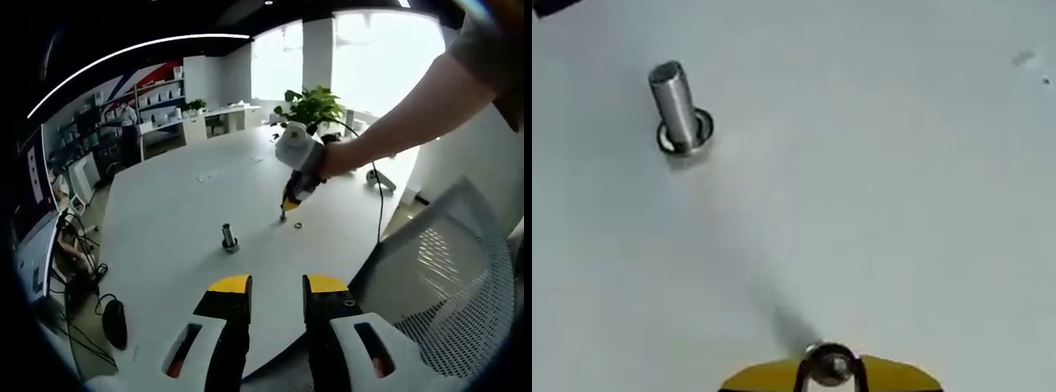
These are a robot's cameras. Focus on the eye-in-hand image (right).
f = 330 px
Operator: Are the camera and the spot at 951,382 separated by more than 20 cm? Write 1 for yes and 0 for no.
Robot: 0
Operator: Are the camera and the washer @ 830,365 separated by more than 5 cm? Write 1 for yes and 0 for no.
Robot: 1
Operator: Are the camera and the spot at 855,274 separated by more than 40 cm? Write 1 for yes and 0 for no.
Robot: 0
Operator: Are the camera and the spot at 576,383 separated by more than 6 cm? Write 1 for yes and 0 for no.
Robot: 1
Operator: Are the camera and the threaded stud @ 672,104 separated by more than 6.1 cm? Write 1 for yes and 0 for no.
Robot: 1
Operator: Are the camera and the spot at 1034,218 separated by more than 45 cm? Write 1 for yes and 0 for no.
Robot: 0
